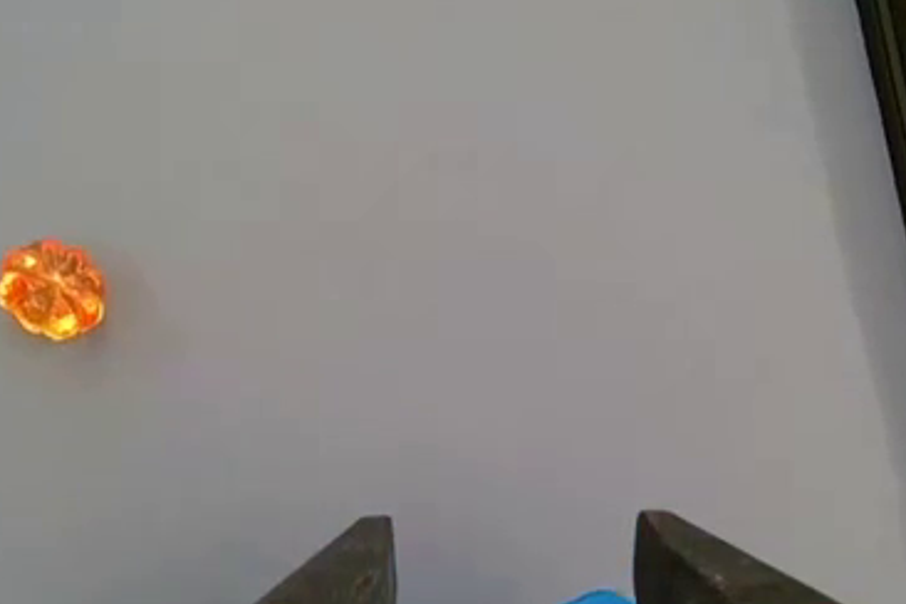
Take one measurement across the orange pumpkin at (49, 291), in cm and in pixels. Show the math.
Physical size ≈ 2.3 cm
Edges: (49, 241), (49, 337)
Apparent size = 337 - 241 = 96 px
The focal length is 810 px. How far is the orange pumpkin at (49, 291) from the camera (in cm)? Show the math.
Distance = focal length × physical size / apparent size = 810 × 2.3 / 96 = 19.4 cm
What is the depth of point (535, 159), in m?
0.231
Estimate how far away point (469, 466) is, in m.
0.218
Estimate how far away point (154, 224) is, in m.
0.202
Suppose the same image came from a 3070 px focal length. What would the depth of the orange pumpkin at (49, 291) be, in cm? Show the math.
Distance = focal length × physical size / apparent size = 3070 × 2.3 / 96 = 73.6 cm
